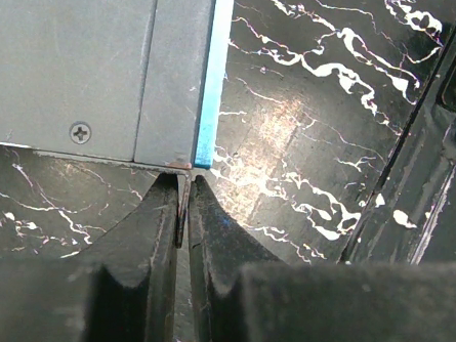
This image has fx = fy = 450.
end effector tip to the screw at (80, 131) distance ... 0.05 meters
